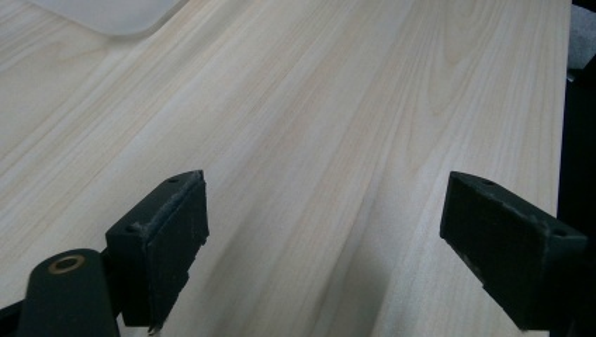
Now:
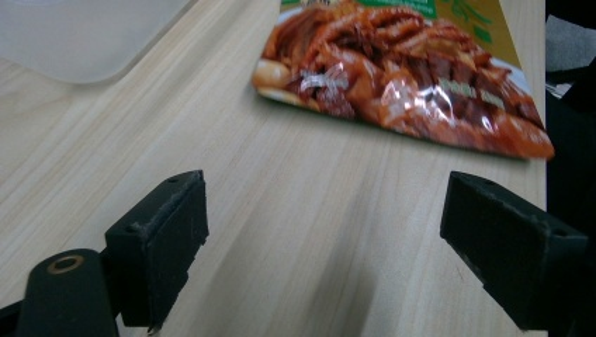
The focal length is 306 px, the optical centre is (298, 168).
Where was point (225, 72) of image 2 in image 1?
[248, 32]
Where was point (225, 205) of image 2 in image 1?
[243, 149]
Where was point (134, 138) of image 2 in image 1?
[162, 86]
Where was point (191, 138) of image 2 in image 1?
[215, 89]
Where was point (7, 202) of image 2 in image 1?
[51, 134]
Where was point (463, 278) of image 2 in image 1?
hidden
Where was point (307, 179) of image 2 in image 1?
[321, 131]
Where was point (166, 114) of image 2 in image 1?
[192, 67]
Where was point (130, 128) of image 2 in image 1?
[158, 77]
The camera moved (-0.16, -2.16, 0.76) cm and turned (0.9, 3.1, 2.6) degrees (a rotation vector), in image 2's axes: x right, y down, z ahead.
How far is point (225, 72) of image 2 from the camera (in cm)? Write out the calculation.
In image 1: (248, 32)
Lens distortion: small
Without the rotation = (248, 32) rotated by (-0.9, -3.1, -2.6) degrees = (225, 39)
Parallax in y = 39 − 72 = -33 px
Pixels from centre = 39 − 168 = -129 px
Depth = (focal length × move down − pixels from centre × move ahead) / parallax = (306 × (-2.16) − (-129) × 0.76) / (-33) = (-660.96 − (-98.04)) / (-33) = -562.92 / (-33) = 17.1 cm
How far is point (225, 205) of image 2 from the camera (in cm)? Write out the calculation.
In image 1: (243, 149)
Lens distortion: small
Without the rotation = (243, 149) rotated by (-0.9, -3.1, -2.6) degrees = (225, 157)
Parallax in y = 157 − 205 = -48 px
Pixels from centre = 157 − 168 = -11 px
Depth = (focal length × move down − pixels from centre × move ahead) / parallax = (306 × (-2.16) − (-11) × 0.76) / (-48) = (-660.96 − (-8.36)) / (-48) = -652.6 / (-48) = 13.6 cm
